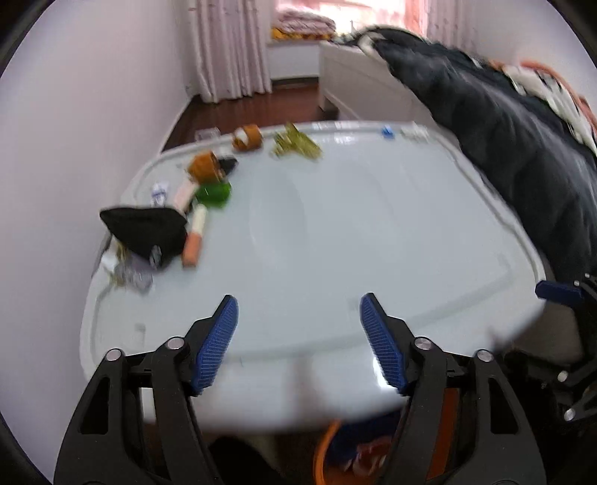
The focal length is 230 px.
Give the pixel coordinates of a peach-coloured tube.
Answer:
[195,239]

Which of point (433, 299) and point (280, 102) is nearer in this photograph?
point (433, 299)

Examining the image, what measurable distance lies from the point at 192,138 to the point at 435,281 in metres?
1.447

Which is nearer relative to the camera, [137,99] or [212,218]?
[212,218]

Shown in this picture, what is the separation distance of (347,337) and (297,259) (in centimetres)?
9.4

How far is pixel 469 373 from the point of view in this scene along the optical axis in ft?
0.184

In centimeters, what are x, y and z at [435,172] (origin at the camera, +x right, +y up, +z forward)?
(22.8, 11.8, 32.8)

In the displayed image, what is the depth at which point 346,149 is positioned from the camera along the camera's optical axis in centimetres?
36.0

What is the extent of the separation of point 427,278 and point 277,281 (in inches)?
6.21

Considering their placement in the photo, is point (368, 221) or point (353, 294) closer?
point (353, 294)

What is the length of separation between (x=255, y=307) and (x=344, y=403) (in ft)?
0.380

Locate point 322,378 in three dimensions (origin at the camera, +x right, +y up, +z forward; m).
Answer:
(0.018, -0.111, 0.163)

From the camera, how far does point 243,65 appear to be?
1.334m

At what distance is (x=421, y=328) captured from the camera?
184 mm

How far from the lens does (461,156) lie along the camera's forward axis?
0.355 metres

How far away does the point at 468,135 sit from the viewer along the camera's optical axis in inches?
14.03

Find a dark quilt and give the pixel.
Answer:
[504, 149]

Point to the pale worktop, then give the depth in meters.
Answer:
(354, 231), 0.256 meters

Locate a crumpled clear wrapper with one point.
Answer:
[132, 276]

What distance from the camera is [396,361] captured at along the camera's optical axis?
68 mm

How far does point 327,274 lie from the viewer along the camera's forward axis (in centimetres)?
22.3
